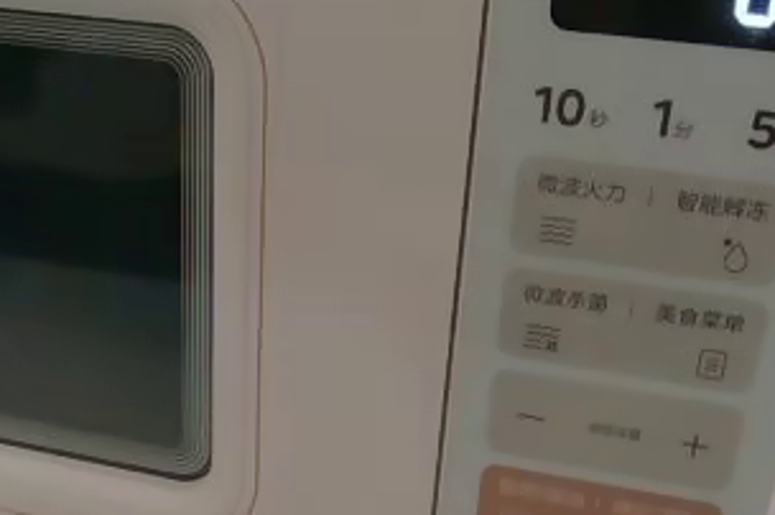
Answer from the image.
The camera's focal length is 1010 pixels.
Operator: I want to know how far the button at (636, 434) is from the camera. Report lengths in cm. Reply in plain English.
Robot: In camera coordinates, the button at (636, 434) has a depth of 23.4 cm.
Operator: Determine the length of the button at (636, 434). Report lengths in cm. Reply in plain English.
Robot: The maximum extent of the button at (636, 434) is roughly 5.6 cm.
